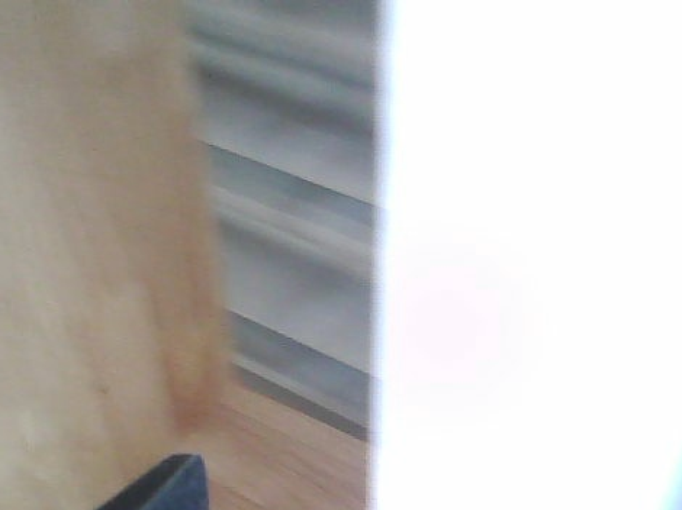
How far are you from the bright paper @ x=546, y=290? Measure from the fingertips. Roughly 4.4cm.
